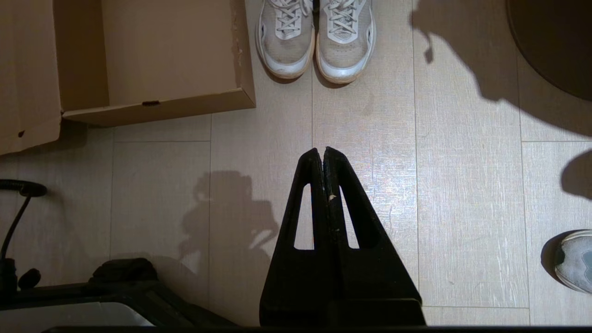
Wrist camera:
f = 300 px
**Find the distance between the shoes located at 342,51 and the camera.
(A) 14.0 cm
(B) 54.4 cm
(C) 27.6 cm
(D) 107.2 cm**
B

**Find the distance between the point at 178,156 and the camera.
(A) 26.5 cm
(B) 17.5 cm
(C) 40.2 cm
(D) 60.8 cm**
D

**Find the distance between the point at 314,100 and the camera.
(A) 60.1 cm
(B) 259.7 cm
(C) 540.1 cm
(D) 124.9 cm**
A

